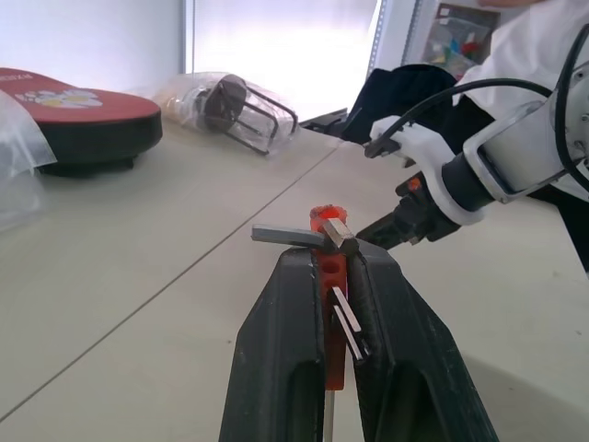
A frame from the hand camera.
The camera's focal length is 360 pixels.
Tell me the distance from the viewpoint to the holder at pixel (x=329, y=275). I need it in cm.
8.4 cm
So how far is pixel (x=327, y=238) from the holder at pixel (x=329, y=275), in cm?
1.1 cm
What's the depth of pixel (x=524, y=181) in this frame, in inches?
9.3 in
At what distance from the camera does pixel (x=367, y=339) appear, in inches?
2.5 in
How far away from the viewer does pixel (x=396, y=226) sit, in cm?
29.5 cm
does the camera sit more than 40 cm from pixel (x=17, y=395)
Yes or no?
No
